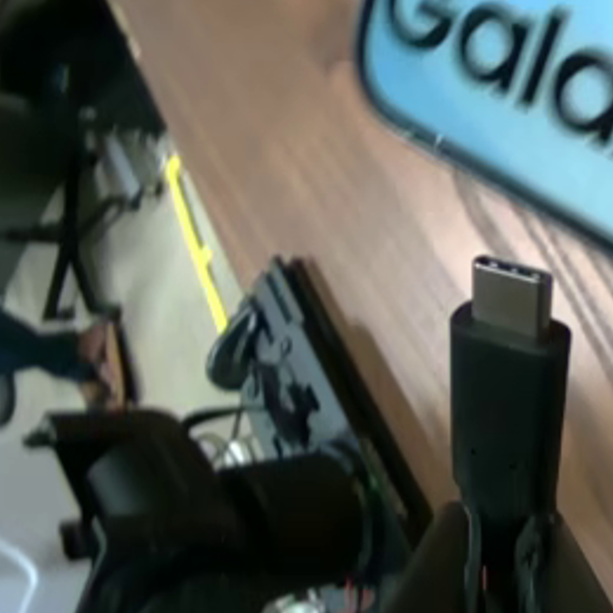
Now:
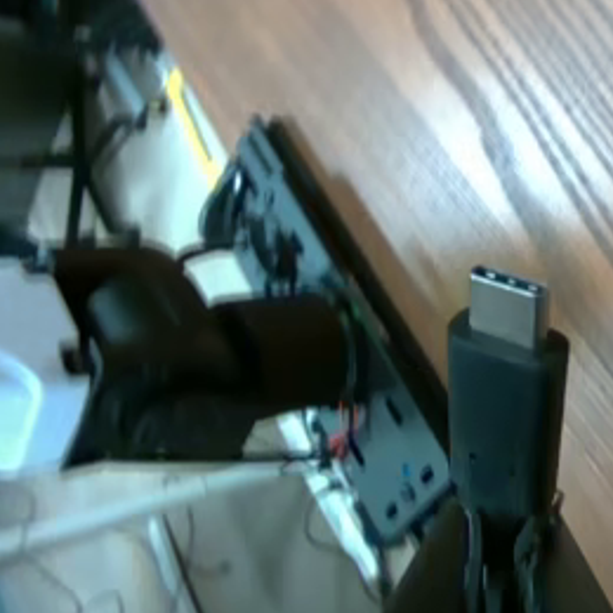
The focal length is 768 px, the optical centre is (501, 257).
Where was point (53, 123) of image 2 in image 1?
[44, 196]
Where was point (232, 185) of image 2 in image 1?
[245, 325]
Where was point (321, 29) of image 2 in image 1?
[354, 175]
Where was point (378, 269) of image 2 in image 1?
[397, 434]
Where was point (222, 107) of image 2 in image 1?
[240, 237]
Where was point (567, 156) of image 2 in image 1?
[611, 343]
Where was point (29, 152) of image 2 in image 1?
[17, 223]
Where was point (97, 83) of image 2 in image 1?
[95, 160]
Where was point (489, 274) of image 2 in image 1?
moved
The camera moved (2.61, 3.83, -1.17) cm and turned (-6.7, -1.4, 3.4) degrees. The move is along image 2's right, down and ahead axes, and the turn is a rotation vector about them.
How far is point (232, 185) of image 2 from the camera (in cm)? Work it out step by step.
In image 1: (245, 325)
Lens distortion: small
With the camera's turn undone = (245, 325) rotated by (6.7, 1.4, -3.4) degrees = (269, 249)
Parallax in y = 249 - 185 = 64 px
Pixels from centre = 249 - 257 = -8 px
Depth = (focal length * move down - pixels from centre * move ahead) / parallax = (768 * 3.83 - (-8) * (-1.17)) / 64 = (2941.44 - 9.36) / 64 = 2932.08 / 64 = 45.8 cm
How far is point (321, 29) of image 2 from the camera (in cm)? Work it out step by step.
In image 1: (354, 175)
Lens distortion: small
With the camera's turn undone = (354, 175) rotated by (6.7, 1.4, -3.4) degrees = (363, 92)
Parallax in y = 92 - 29 = 63 px
Pixels from centre = 92 - 257 = -165 px
Depth = (focal length * move down - pixels from centre * move ahead) / parallax = (768 * 3.83 - (-165) * (-1.17)) / 63 = (2941.44 - 193.05) / 63 = 2748.39 / 63 = 43.6 cm
